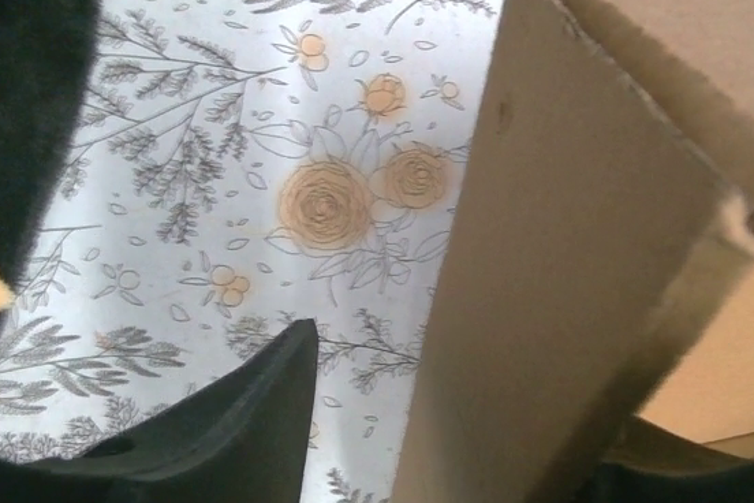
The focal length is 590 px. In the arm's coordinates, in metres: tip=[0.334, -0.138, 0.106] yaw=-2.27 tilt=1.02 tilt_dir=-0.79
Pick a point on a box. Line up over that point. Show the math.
Box: pixel (719, 252)
Where the gripper would land: (373, 339)
Gap right in the picture ≈ 0.013 m
Gap up in the picture ≈ 0.006 m
Picture right, in the arm's axes = (cos(yaw), sin(yaw)) = (cos(-2.27), sin(-2.27)) = (-0.644, -0.765)
Picture up, in the arm's axes = (-sin(yaw), cos(yaw)) = (0.765, -0.644)
Move = gap right × picture right + gap up × picture up = 0.013 × (-0.644, -0.765) + 0.006 × (0.765, -0.644) = (-0.004, -0.014) m
Goal = tip + move = (0.334, -0.138) + (-0.004, -0.014) = (0.330, -0.152) m
Length of the move = √((-0.004)² + (-0.014)²) = 0.015 m
Lined up already (within 0.02 m)? 0.015 < 0.02, so yes
